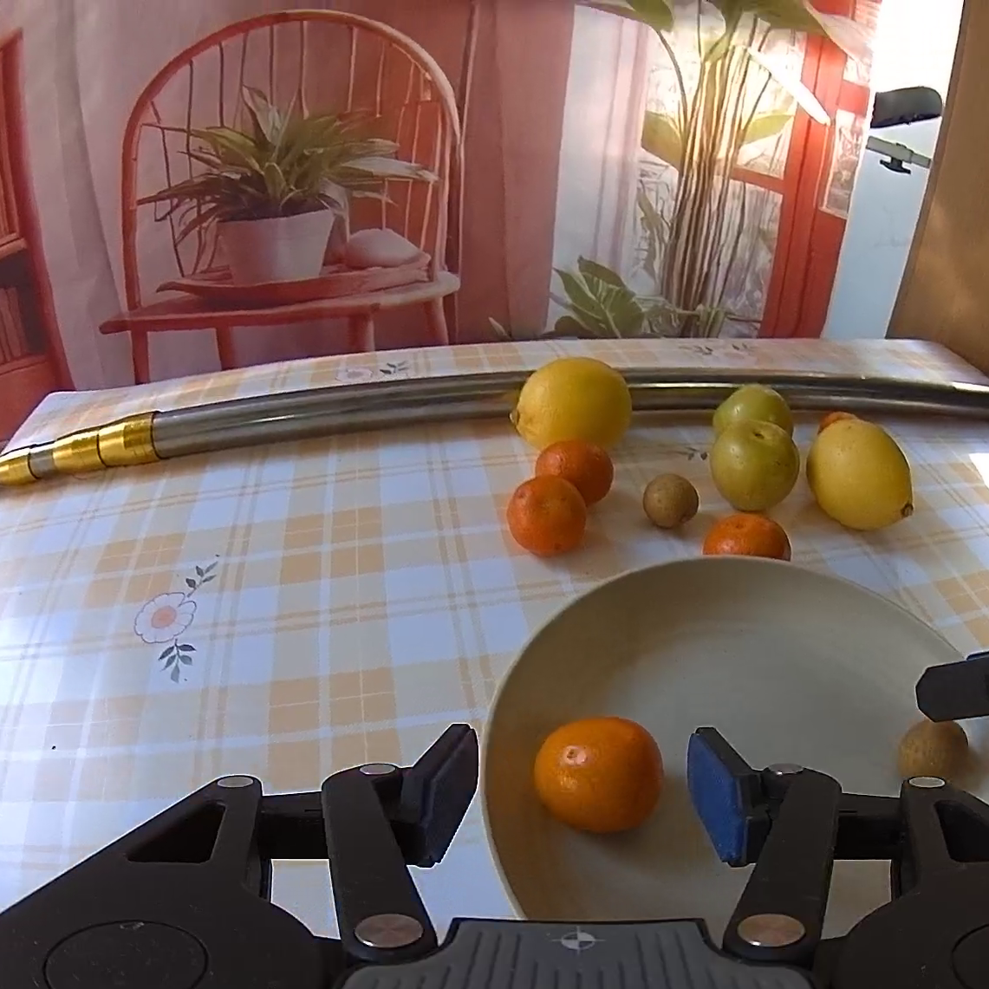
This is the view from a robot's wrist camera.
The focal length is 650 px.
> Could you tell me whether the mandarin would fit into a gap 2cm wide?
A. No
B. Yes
A.
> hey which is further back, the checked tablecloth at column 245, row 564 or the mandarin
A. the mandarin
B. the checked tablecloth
B.
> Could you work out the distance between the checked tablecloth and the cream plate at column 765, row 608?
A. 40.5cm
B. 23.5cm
B.
